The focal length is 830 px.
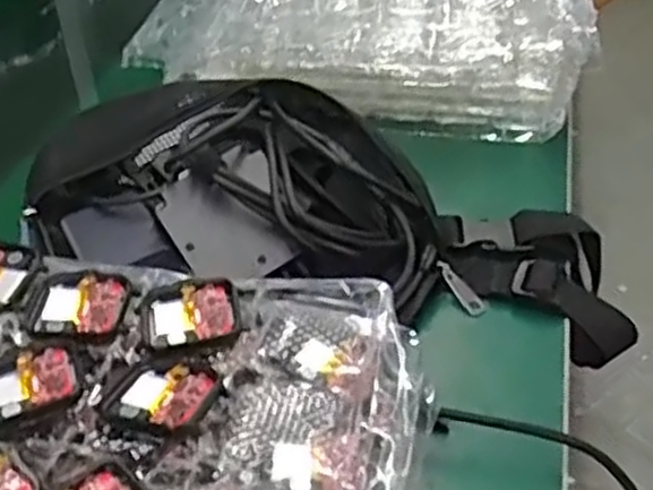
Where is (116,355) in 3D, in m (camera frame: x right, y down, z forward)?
(-0.090, 0.047, 0.353)

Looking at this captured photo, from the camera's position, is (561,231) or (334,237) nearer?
(334,237)

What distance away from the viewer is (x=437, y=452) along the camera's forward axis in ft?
1.460

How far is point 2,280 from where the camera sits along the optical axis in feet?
1.266

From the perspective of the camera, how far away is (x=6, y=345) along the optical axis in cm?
36.4

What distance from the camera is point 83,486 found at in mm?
297

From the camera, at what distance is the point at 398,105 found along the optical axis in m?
0.695

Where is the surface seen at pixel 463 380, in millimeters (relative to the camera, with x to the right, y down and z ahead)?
(81, 80, 497)

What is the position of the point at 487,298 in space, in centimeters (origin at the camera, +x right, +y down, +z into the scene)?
(10.1, 3.3, 52.7)

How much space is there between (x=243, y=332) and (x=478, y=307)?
21.2 cm

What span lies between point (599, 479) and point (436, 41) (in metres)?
0.796

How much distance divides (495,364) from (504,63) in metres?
0.283

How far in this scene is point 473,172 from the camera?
673 mm

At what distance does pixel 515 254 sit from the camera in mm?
557

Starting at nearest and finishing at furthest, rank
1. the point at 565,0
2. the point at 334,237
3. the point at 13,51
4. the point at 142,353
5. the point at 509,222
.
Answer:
the point at 142,353 < the point at 334,237 < the point at 509,222 < the point at 565,0 < the point at 13,51

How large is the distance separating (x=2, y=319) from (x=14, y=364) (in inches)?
1.39

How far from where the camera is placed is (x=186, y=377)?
341 millimetres

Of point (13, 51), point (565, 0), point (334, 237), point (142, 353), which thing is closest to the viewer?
point (142, 353)

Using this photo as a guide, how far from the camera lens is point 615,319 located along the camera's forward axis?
536 millimetres

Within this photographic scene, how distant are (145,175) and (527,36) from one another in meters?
0.317

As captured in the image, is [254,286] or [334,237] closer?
[254,286]

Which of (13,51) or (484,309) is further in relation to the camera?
(13,51)

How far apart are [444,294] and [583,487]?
0.801 meters
